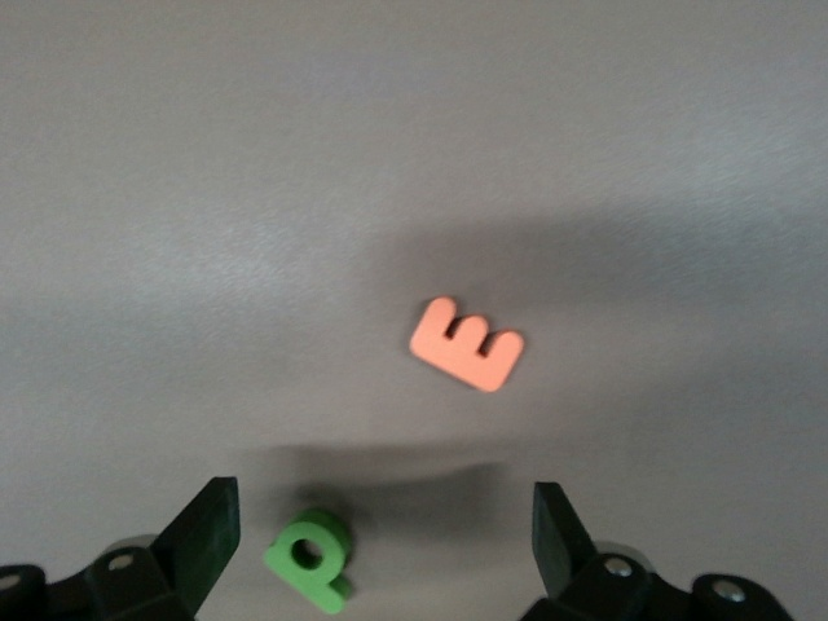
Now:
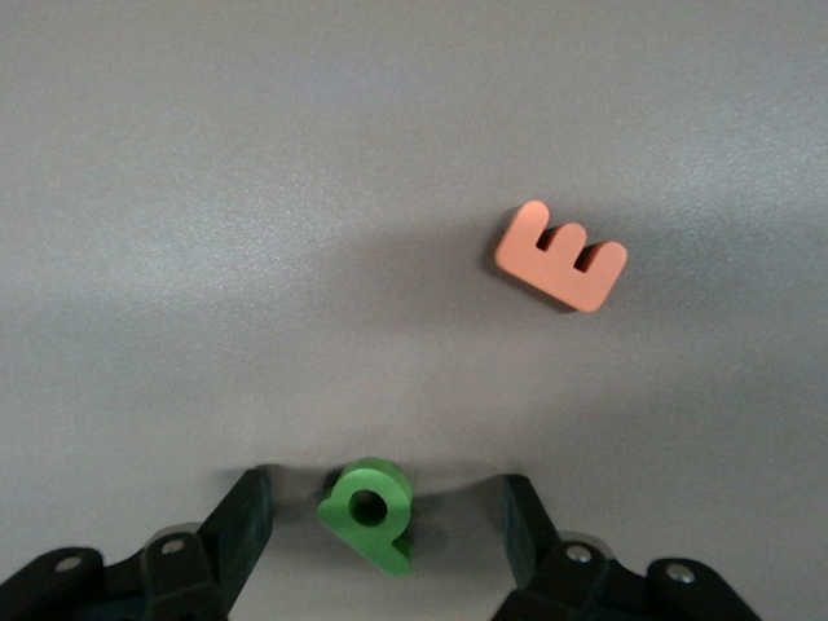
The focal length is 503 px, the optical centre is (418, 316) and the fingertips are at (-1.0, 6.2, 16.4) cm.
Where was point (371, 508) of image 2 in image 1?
[310, 554]
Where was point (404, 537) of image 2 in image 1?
[339, 578]
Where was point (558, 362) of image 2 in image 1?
[468, 428]
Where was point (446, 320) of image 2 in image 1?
[375, 385]
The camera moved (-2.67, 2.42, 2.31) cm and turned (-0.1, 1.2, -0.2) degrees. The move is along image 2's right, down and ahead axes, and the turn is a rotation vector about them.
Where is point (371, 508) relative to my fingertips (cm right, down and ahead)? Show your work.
Match in image 1: (310, 554)
Lens distortion: small
Corrected for the turn = (310, 554) rotated by (0.1, -1.2, 0.2) degrees = (298, 554)
Shift in x = 298 - 371 = -73 px
Pixels from centre = 298 - 418 = -120 px
Depth = (focal length · move right - pixels from centre · move ahead) / shift = (503 · (-2.67) - (-120) · 2.31) / (-73) = (-1343.01 - (-277.2)) / (-73) = -1065.81 / (-73) = 14.6 cm
Right of the camera = (x - centre x) · depth / focal length = (371 - 418) · 14.6 / 503 = -1.4 cm
Down from the camera = (y - centre y) · depth / focal length = (508 - 316) · 14.6 / 503 = 5.6 cm
Offset = (right, down, depth) - fingertips = (-1.4, 5.6, 14.6) - (-1.0, 6.2, 16.4) = (-0.4, -0.6, -1.8) cm
Between the fingers? yes
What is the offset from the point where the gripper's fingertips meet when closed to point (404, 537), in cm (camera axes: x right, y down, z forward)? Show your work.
Match in image 1: (339, 578)
Lens distortion: small
Corrected for the turn = (339, 578) rotated by (0.1, -1.2, 0.2) degrees = (327, 578)
Shift in x = 327 - 404 = -77 px
Pixels from centre = 327 - 418 = -91 px
Depth = (focal length · move right - pixels from centre · move ahead) / shift = (503 · (-2.67) - (-91) · 2.31) / (-77) = (-1343.01 - (-210.21)) / (-77) = -1132.8 / (-77) = 14.7 cm
Right of the camera = (x - centre x) · depth / focal length = (404 - 418) · 14.7 / 503 = -0.4 cm
Down from the camera = (y - centre y) · depth / focal length = (537 - 316) · 14.7 / 503 = 6.5 cm
Offset = (right, down, depth) - fingertips = (-0.4, 6.5, 14.7) - (-1.0, 6.2, 16.4) = (0.6, 0.3, -1.7) cm
Between the fingers? yes
